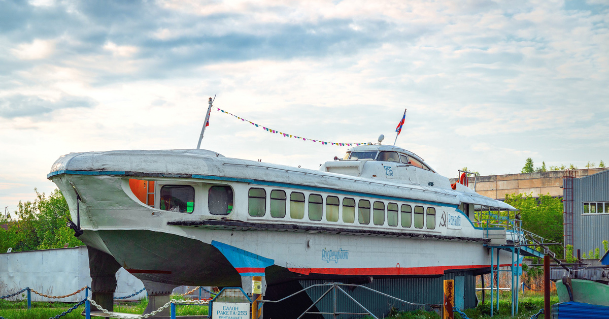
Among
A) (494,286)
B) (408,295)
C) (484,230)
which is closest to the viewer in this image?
(408,295)

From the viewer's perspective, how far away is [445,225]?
2139 centimetres

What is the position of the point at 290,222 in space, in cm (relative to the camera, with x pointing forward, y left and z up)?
(1572, 39, -167)

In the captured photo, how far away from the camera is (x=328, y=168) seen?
71.1ft

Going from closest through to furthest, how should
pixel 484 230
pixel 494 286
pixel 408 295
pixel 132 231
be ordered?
pixel 132 231, pixel 408 295, pixel 484 230, pixel 494 286

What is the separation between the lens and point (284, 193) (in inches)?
621

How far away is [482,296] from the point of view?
28062 mm

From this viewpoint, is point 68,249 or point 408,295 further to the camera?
point 68,249

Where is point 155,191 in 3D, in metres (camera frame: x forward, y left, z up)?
(14.96, 3.79, -0.82)

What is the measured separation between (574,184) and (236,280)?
28.9m

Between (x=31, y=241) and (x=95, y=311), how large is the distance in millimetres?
40739

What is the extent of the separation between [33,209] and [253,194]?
1864 inches

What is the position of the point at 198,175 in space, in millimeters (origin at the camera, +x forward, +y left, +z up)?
(14289, 2574, -387)

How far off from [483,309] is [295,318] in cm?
981

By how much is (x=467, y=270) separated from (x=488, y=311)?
1766mm

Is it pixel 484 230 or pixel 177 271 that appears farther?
pixel 484 230

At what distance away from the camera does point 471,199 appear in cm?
2444

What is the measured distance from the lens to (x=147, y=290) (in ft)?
55.3

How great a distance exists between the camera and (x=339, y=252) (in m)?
17.0

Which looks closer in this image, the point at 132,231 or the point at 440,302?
the point at 132,231

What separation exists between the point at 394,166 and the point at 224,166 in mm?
8777

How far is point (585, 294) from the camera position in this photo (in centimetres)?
1644

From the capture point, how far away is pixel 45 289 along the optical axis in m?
27.0
